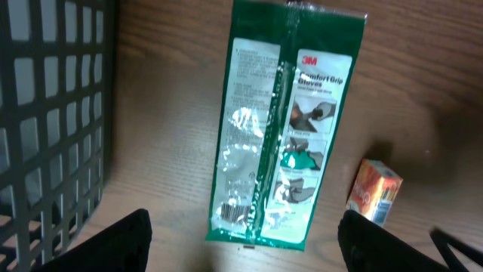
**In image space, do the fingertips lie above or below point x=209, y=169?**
In the picture, the fingertips are below point x=209, y=169.

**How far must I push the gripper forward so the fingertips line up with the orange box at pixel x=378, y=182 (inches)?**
Looks like 5.6 inches.

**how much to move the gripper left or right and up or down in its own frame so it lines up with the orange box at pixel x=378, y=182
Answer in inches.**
Move 5.7 inches to the right and 3.4 inches down.

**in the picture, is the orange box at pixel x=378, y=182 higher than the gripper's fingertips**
Yes.

